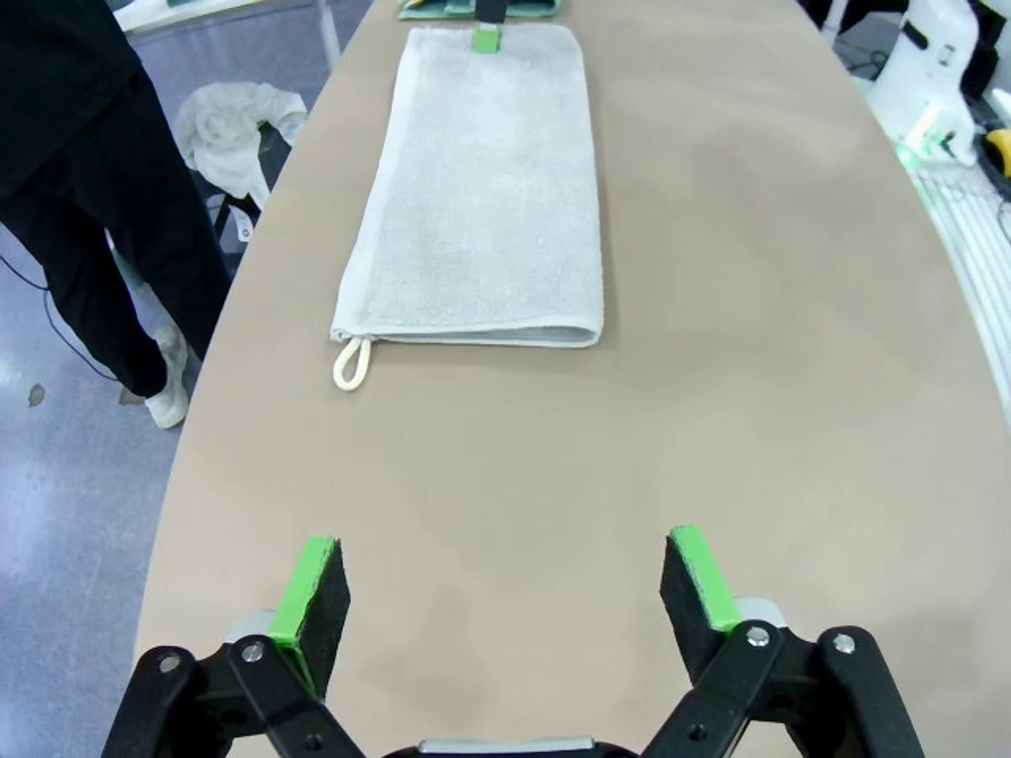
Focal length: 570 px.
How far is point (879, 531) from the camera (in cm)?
29.3
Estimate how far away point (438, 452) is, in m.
0.328
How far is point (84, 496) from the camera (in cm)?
123.8
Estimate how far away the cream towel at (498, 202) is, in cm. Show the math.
Physical size ≈ 18.0 cm
Opposite edges: (365, 209), (598, 197)
Size in pixels = √((598 − 365)² + (209 − 197)²) = 233 px
Depth = focal length × physical size / size in pixels = 570 × 18.0 / 233 = 44.0 cm
